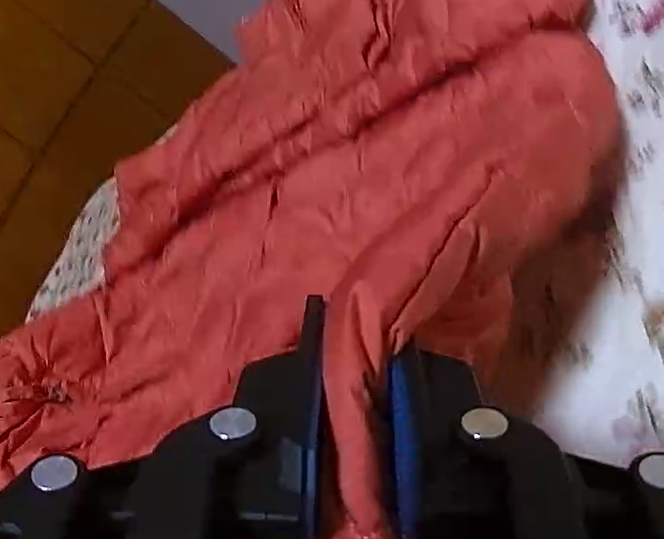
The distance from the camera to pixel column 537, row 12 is 0.248 metres.
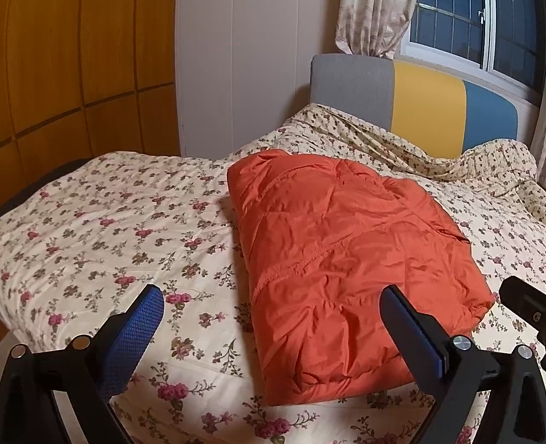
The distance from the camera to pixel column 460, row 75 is 1.055 metres.
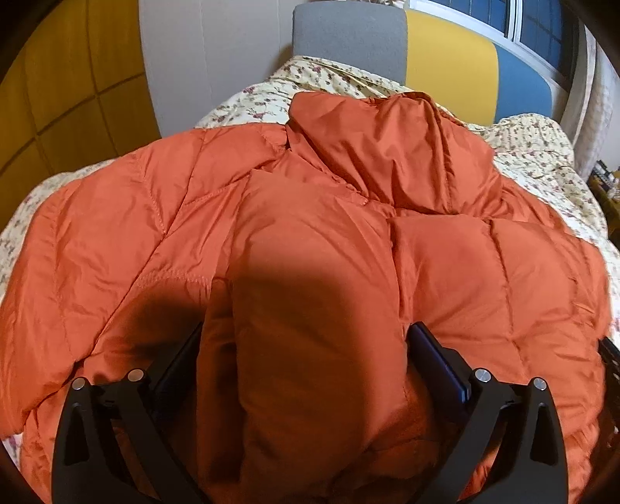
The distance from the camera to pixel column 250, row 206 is 0.110 metres.
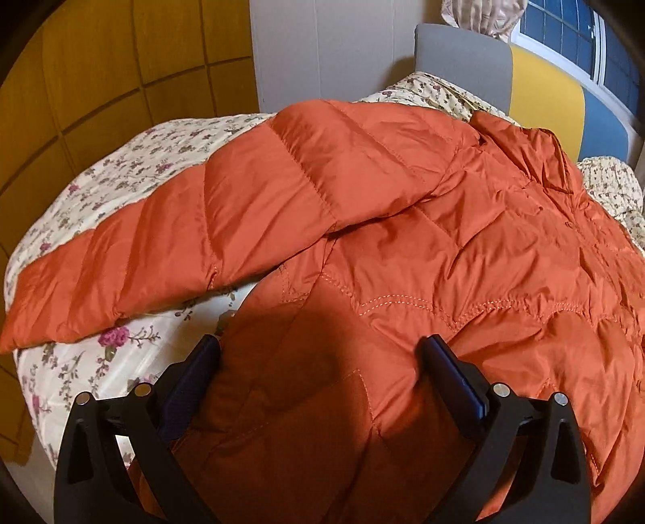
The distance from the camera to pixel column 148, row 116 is 0.699 metres.
